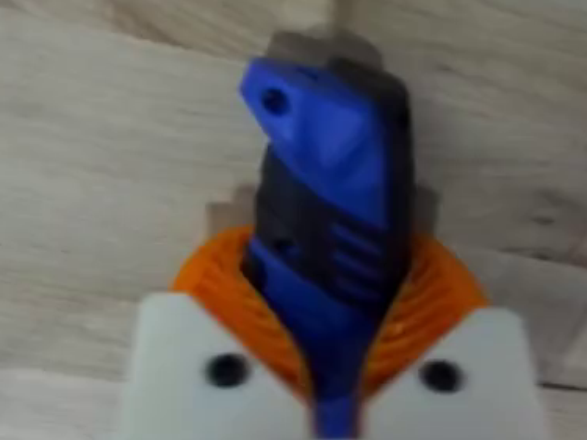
Operator: Please report the distance between the lens and the spot at (79, 16).
[A] 5 cm
[B] 17 cm
[C] 10 cm
[D] 3 cm
Robot: B
Operator: I need to know if the spot at (553, 143) is closer than 10 cm to the camera.
[A] No
[B] Yes
Robot: A
Operator: Distance of the spot at (79, 16) relative to the spot at (201, 230)?
[A] 8 cm
[B] 5 cm
[C] 12 cm
Robot: A
Operator: I want to know how far the spot at (116, 44) is from the spot at (16, 115).
[A] 7 cm
[B] 3 cm
[C] 10 cm
[D] 4 cm
Robot: D
Operator: Would the spot at (293, 55) be more than 28 cm from the camera in this shot?
[A] Yes
[B] No
Robot: B
Operator: Give me the difference in range between the spot at (201, 230) and the spot at (116, 44), the first being farther.
[A] 5 cm
[B] 9 cm
[C] 3 cm
Robot: C
Operator: Is the spot at (16, 115) nearer than 30 cm to the camera or not?
[A] No
[B] Yes
Robot: B
Operator: What's the distance between the spot at (108, 176) and the spot at (553, 143)?
[A] 15 cm
[B] 26 cm
[C] 45 cm
[D] 9 cm
Robot: A
